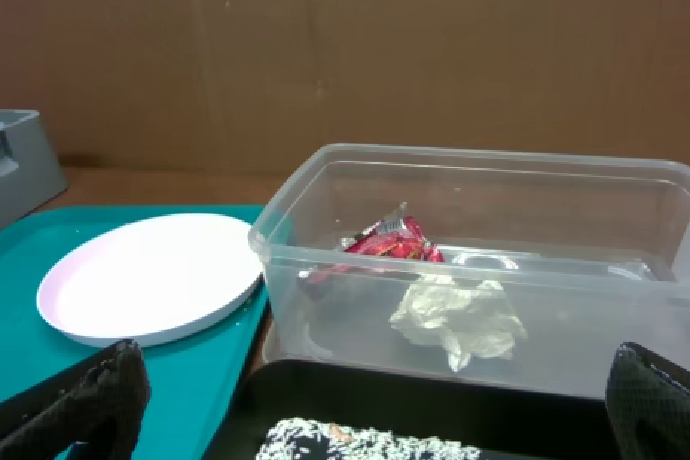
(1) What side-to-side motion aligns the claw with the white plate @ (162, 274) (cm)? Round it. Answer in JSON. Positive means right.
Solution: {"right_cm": -19}
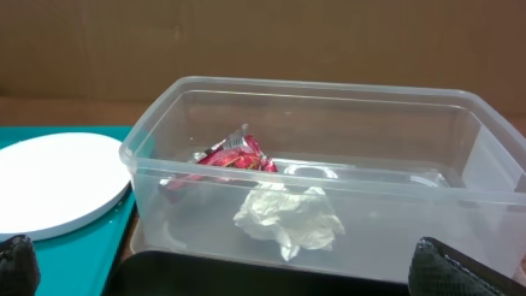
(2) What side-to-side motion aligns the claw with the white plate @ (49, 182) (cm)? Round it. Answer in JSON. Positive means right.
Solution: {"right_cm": -19}
